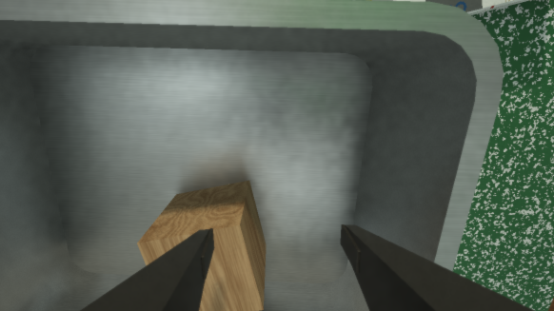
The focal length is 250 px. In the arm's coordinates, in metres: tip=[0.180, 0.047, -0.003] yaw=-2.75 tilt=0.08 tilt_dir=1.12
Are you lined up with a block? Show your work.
Block: at (232, 244)
Spot straight below the gripper: (275, 164)
Error right in the image: about -0.019 m
Error up in the image: about -0.020 m
Image right, in the arm's axes = (cos(yaw), sin(yaw)) = (cos(-2.75), sin(-2.75)) = (-0.924, -0.382)
Image up, in the arm's axes = (-sin(yaw), cos(yaw)) = (0.382, -0.924)
Move = error right * image right + error up * image up = -0.019 * (-0.924, -0.382) + (-0.020) * (0.382, -0.924) = (0.010, 0.026) m
New position = tip + move = (0.180, 0.047) + (0.010, 0.026) = (0.190, 0.073) m
Length of the move = sqrt(0.010^2 + 0.026^2) = 0.028 m
Lined up (within 0.02 m)? 0.028 >= 0.02, so no
